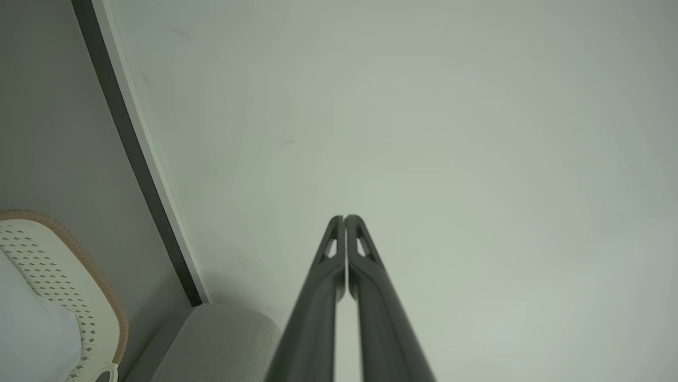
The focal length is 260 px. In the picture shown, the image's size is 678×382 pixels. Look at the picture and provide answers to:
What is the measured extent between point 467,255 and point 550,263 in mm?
239

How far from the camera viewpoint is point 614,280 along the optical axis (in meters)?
0.722

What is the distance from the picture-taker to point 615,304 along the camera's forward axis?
0.771 metres

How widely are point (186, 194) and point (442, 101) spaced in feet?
2.071

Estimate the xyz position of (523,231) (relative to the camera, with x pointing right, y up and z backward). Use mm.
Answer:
(476, -78, -661)

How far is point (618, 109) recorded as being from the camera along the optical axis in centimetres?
50.1

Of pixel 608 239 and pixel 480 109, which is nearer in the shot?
pixel 480 109

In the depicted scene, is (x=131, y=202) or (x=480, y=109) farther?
(x=131, y=202)

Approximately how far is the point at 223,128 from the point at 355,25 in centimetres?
33.6

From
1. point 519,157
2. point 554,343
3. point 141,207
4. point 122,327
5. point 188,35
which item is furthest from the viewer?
point 554,343

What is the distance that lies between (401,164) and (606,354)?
1151mm

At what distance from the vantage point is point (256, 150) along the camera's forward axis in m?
0.579

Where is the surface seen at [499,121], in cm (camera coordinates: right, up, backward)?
(33.2, 16.6, -53.0)

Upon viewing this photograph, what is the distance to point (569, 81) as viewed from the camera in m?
0.483

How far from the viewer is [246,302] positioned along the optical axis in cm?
83.7

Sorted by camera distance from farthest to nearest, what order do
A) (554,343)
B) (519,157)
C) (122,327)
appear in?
(554,343), (519,157), (122,327)

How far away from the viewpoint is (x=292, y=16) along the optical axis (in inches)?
17.82

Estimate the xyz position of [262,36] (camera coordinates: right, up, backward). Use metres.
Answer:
(-0.142, 0.303, -0.469)

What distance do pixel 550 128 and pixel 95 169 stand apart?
946 millimetres

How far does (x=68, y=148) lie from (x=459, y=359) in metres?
1.296

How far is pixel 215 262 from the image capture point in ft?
2.471

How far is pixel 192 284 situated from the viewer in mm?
793

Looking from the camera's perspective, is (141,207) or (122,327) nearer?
(122,327)
